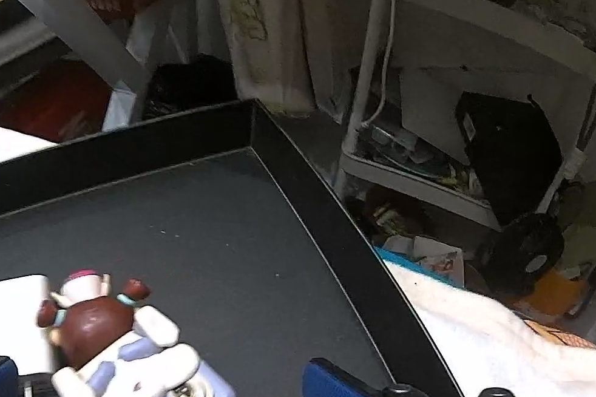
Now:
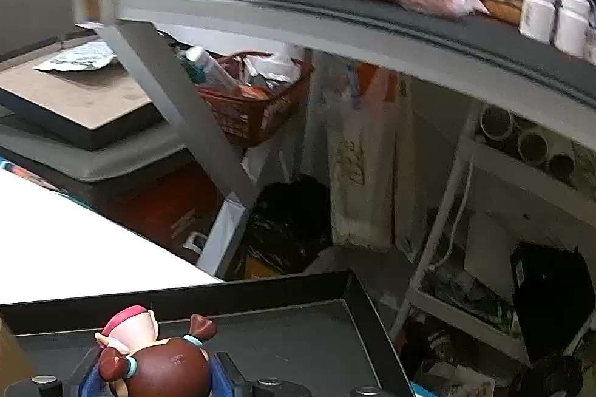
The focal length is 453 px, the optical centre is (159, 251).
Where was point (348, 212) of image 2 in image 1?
[255, 76]
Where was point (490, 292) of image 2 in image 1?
[437, 152]
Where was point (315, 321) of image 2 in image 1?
[214, 178]
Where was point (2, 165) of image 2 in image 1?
out of view
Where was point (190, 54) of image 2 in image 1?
out of view
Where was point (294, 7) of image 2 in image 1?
out of view
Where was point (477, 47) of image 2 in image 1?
out of view
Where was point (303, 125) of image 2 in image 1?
[193, 0]
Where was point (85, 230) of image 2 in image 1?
out of view
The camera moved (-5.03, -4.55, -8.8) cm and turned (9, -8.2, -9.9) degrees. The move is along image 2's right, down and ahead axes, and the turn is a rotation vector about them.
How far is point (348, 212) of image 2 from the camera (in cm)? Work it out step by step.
In image 1: (255, 76)
Lens distortion: too large to triangulate
Depth by eye ≈ 59.3 cm
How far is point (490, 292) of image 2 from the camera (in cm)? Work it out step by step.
In image 1: (437, 152)
Lens distortion: too large to triangulate
Depth by eye ≈ 54.3 cm
